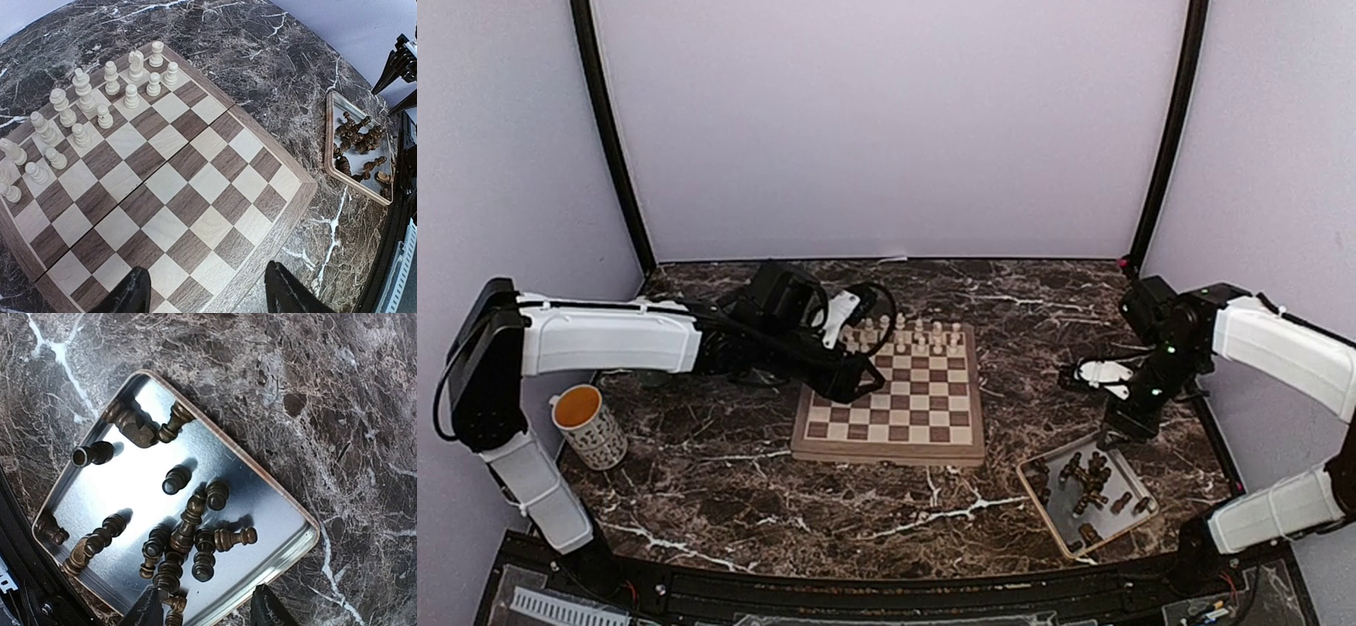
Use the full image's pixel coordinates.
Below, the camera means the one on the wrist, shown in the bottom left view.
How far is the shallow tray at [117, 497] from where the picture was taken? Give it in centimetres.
Its depth is about 17.7 centimetres.
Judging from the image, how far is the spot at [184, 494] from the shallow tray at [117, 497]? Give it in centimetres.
Straight line: 5.1 centimetres.
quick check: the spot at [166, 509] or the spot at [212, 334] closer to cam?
The spot at [212, 334], by the look of it.
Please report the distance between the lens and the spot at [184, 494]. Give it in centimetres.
17.2 centimetres or so.
